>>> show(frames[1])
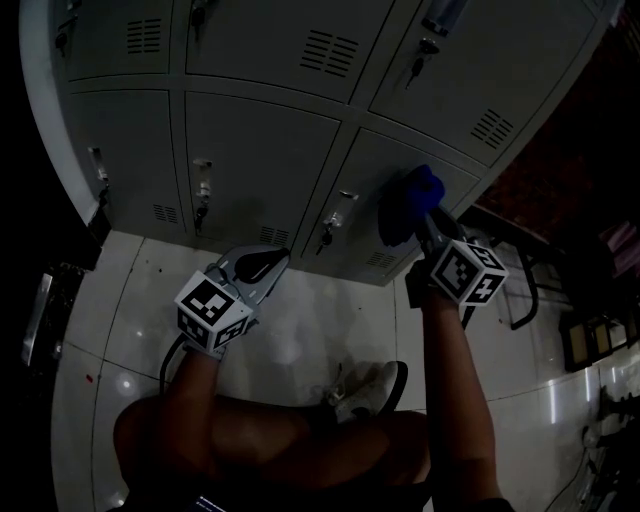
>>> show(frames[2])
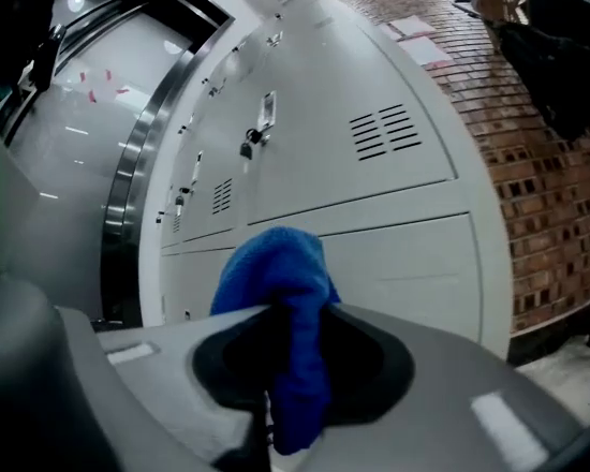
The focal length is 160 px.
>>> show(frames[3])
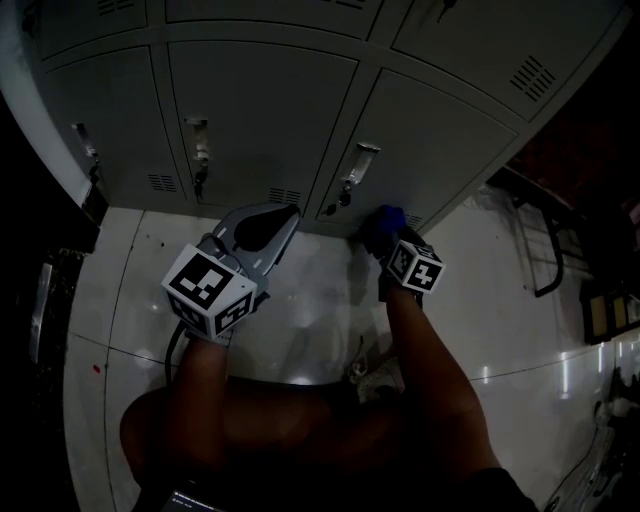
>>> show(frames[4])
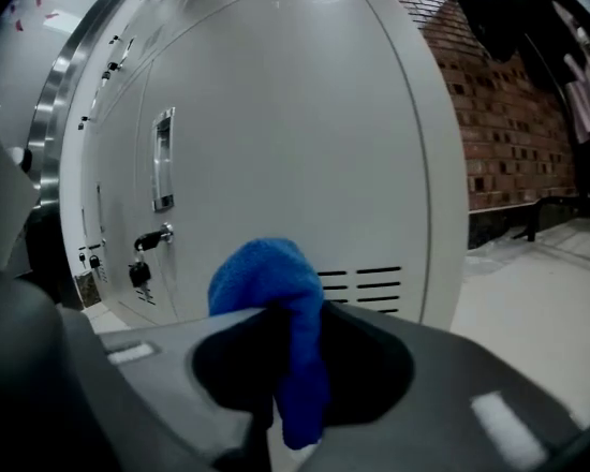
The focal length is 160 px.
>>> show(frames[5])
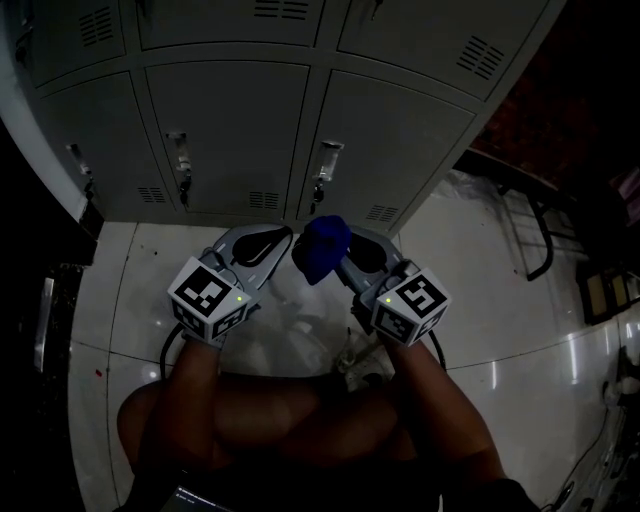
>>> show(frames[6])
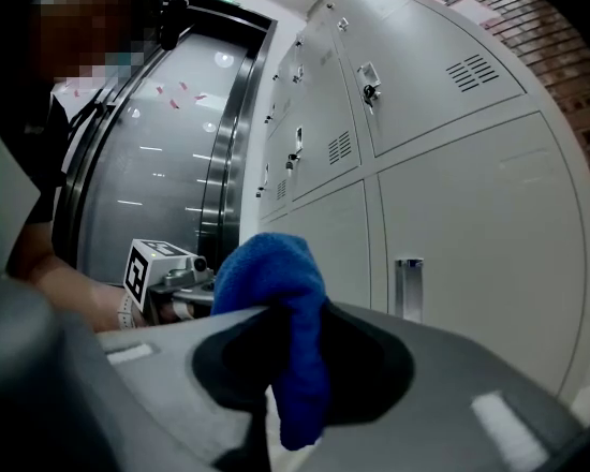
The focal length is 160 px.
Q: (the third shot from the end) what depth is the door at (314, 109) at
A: The distance from the camera to the door at (314, 109) comes out to 86 mm.
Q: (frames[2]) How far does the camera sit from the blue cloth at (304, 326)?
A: The depth of the blue cloth at (304, 326) is 94 mm.
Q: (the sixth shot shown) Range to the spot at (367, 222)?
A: The range from the camera to the spot at (367, 222) is 263 mm.
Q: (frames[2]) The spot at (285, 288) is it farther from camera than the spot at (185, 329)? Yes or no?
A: Yes
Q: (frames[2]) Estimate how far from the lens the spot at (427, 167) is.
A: The camera is separated from the spot at (427, 167) by 111 mm.
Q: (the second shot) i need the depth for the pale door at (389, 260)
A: Along the camera's viewing axis, the pale door at (389, 260) is 127 mm out.
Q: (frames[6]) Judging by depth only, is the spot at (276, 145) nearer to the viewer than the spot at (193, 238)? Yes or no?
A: Yes
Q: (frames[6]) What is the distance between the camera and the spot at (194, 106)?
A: The depth of the spot at (194, 106) is 837 mm.
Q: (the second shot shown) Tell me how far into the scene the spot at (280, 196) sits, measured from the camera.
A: From where the picture was taken, the spot at (280, 196) is about 209 mm away.
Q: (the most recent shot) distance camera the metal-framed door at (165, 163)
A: The metal-framed door at (165, 163) lies at roughly 765 mm from the camera.
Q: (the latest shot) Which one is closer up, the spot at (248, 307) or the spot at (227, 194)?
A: For the spot at (248, 307) versus the spot at (227, 194), closer to the camera is the spot at (248, 307).
